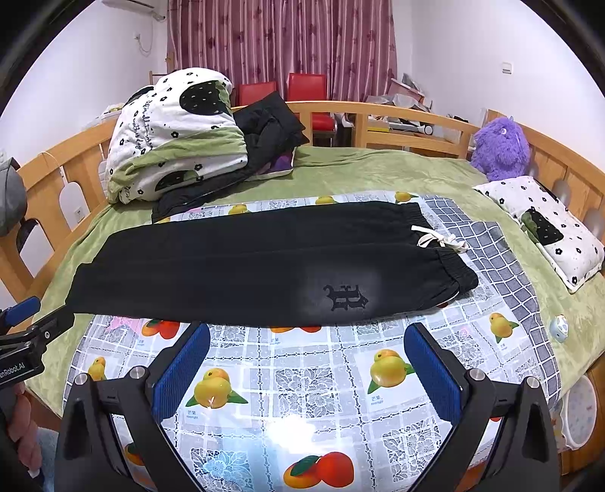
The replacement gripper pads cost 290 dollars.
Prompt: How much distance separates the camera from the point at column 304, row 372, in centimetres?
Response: 29.7 centimeters.

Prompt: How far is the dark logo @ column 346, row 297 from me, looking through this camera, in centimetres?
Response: 38.2 centimeters.

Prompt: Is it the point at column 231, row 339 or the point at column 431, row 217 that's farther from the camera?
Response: The point at column 431, row 217.

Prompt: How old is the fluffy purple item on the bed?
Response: I can't tell its age from a photo.

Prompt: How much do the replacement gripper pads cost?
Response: The replacement gripper pads cost 290 dollars.

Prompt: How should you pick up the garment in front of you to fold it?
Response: Grip the fabric edges gently and lift slowly.

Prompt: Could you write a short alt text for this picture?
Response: Black drawstring pants lie folded on a fruit-patterned cloth on a bed, with robot grippers in the foreground.

